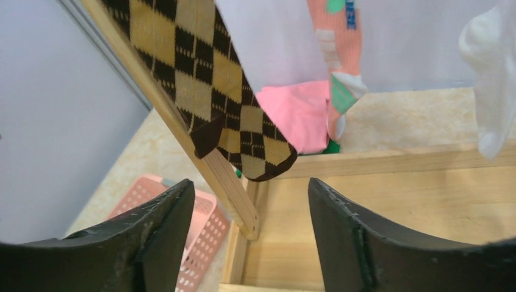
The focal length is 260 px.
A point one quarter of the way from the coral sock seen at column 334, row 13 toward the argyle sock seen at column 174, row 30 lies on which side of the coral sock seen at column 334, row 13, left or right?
left

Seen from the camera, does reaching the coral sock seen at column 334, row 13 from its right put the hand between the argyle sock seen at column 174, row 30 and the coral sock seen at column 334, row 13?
no

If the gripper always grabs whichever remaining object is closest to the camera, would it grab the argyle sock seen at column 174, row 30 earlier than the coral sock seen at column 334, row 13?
yes

